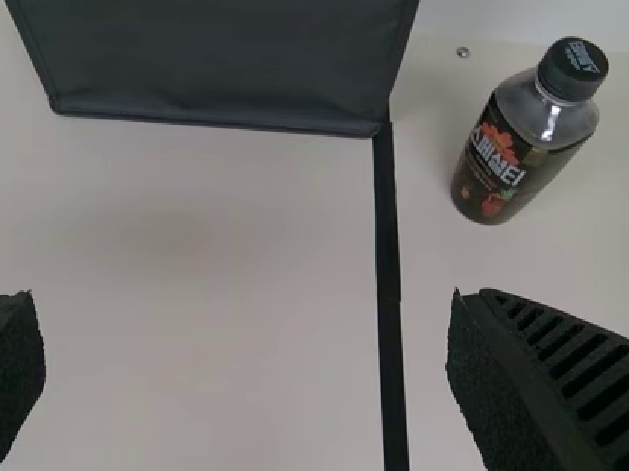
### Need to know the nearer one: the black strip at pixel (386, 221) or the bottle. Reply in plain English.
Of the black strip at pixel (386, 221) and the bottle, the camera is closer to the bottle.

### Before I do anything, I need to know how wide the bottle is. Reply in plain English.
The width across the bottle works out to 70 mm.

### Sanity check: how long is the bottle really? Reply in plain English.
The span of the bottle along its longest direction is 163 mm.

